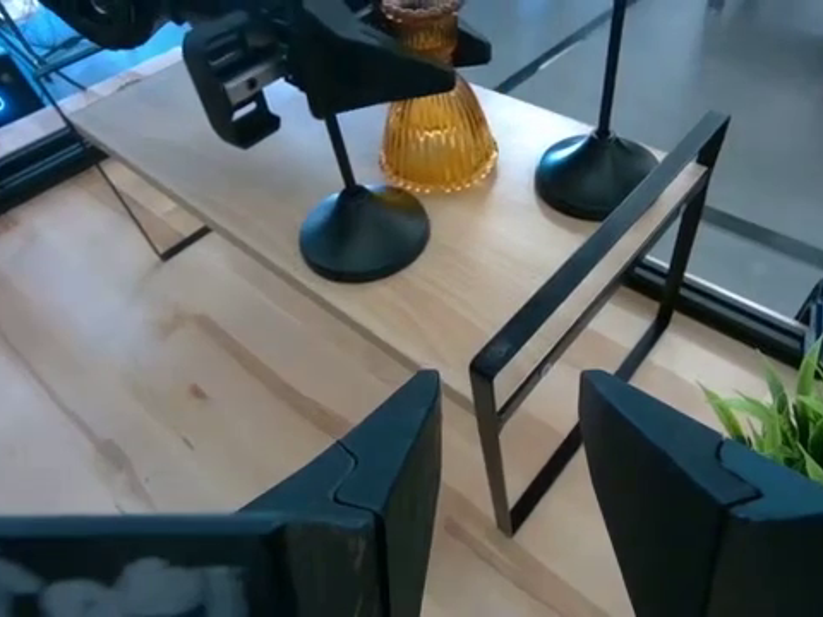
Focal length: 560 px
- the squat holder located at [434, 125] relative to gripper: left: 3cm, up: 4cm, forward: 22cm
